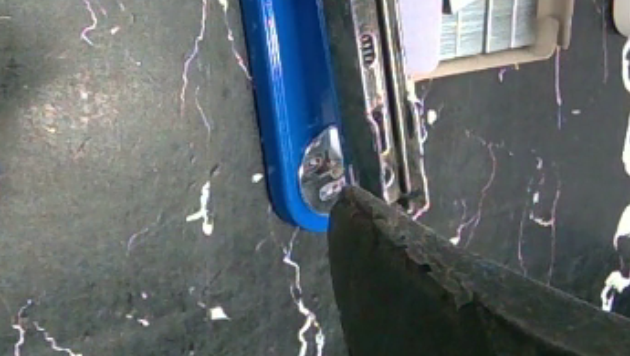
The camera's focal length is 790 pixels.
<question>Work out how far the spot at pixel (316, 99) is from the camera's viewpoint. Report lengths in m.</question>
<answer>The spot at pixel (316, 99) sits about 0.228m away.</answer>
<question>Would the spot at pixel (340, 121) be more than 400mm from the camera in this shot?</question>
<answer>No</answer>
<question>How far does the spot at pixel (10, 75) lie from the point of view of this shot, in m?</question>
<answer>Depth: 0.178m.</answer>
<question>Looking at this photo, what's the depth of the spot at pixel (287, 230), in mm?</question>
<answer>Looks like 250mm.</answer>
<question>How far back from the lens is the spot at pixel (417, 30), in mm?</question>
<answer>230mm, roughly.</answer>
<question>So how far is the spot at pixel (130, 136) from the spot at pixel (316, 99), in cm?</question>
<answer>5.5cm or so.</answer>
